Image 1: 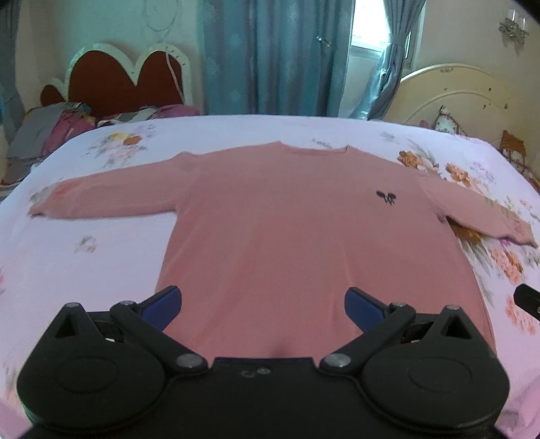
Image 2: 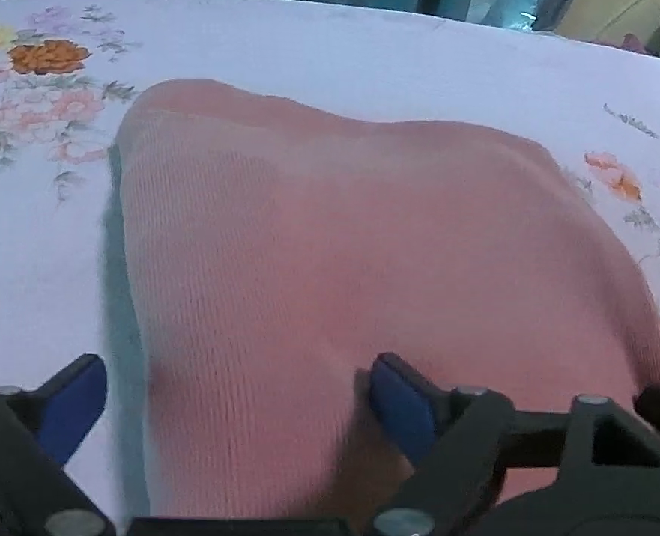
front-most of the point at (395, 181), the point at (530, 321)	the point at (530, 321)
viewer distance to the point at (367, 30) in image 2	0.49 metres
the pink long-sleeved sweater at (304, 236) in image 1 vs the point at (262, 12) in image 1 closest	the pink long-sleeved sweater at (304, 236) in image 1
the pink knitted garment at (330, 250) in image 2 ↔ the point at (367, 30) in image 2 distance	0.37 metres
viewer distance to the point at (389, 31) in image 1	1.00 metres
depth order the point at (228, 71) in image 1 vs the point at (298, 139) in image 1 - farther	the point at (228, 71) in image 1
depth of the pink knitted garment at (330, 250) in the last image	0.20 metres
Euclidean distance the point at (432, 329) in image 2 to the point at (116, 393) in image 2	0.11 metres
